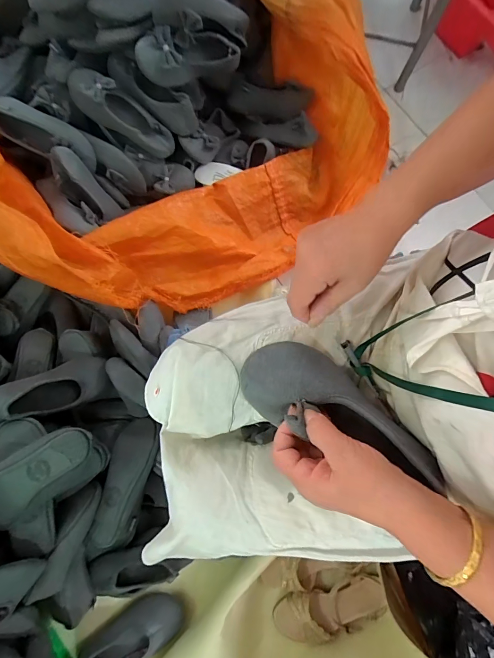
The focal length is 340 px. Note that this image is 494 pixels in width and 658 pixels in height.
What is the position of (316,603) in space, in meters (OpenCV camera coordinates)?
(0.143, 0.568, 0.698)

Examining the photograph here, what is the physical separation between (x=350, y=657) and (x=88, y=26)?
4.759ft

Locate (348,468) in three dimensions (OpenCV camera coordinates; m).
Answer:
(0.082, 0.112, 0.270)

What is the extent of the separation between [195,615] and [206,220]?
2.866 ft

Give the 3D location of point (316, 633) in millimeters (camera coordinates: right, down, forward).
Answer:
(139, 609, 675)

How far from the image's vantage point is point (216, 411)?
372 mm

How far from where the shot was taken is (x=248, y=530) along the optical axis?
14.38 inches

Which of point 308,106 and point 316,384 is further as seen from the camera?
point 308,106

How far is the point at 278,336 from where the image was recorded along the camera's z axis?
0.384 meters

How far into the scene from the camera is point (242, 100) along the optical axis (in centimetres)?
92.8

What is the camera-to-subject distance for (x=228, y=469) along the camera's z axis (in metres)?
0.392

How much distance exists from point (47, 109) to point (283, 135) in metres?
0.580

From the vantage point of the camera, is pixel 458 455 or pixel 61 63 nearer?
pixel 458 455

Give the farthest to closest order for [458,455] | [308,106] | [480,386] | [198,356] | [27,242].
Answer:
[308,106], [27,242], [198,356], [458,455], [480,386]

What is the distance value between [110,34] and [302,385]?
0.885 m

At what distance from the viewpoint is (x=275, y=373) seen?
0.336 meters

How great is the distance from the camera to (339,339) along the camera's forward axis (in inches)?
15.36

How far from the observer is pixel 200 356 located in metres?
0.376

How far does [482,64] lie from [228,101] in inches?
31.63

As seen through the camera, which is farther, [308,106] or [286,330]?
[308,106]

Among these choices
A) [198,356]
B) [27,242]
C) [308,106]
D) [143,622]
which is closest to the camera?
[198,356]

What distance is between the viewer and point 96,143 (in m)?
0.789

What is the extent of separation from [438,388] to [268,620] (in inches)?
31.94
